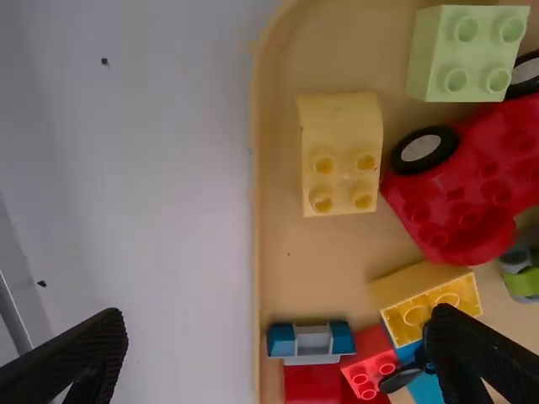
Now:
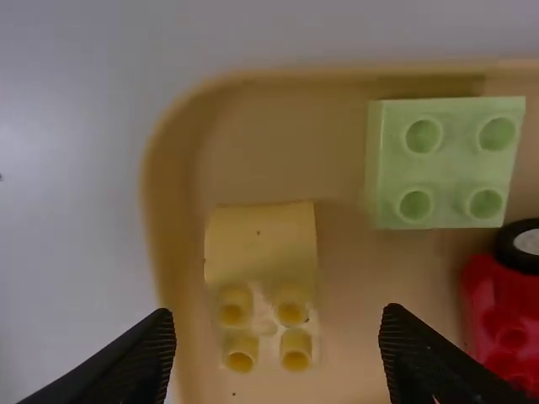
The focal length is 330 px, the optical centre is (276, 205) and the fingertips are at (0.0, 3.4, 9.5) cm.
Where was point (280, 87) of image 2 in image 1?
out of view
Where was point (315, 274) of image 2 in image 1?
[381, 138]
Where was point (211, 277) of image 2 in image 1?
[307, 139]
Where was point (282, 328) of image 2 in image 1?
[358, 175]
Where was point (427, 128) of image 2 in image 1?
[469, 24]
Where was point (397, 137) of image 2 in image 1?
[449, 29]
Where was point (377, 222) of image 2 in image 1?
[427, 97]
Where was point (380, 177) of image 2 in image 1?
[435, 60]
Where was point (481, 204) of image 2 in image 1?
[496, 81]
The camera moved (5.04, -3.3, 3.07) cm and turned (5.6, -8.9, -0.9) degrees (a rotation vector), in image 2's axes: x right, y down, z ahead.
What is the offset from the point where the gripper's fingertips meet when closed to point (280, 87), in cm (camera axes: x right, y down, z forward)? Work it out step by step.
Match in image 1: out of view, so can't triangulate
Depth: about 9.4 cm
Right of the camera = (x - centre x) * depth / focal length = (280 - 276) * 9.4 / 330 = 0.1 cm
Down from the camera = (y - centre y) * depth / focal length = (87 - 205) * 9.4 / 330 = -3.4 cm
From the fingertips = (right, down, depth) - fingertips = (0.1, -3.4, 9.4) - (0.0, 3.4, 9.5) = (0.1, -6.8, -0.1) cm
Between the fingers? no
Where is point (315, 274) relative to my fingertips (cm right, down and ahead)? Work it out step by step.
Match in image 1: (381, 138)
Lens distortion: small
Without the rotation = (381, 138) rotated by (-5.6, 8.9, 0.9) degrees = (440, 170)
Parallax in x = 440 - 315 = 125 px
Pixels from centre = 440 - 276 = 164 px
Depth = (focal length * move right - pixels from centre * move ahead) / parallax = (330 * 5.04 - 164 * 3.07) / 125 = (1663.2 - 503.48) / 125 = 1159.72 / 125 = 9.3 cm
Right of the camera = (x - centre x) * depth / focal length = (315 - 276) * 9.3 / 330 = 1.1 cm
Down from the camera = (y - centre y) * depth / focal length = (274 - 205) * 9.3 / 330 = 1.9 cm
From the fingertips = (right, down, depth) - fingertips = (1.1, 1.9, 9.3) - (0.0, 3.4, 9.5) = (1.1, -1.5, -0.2) cm
Between the fingers? maybe
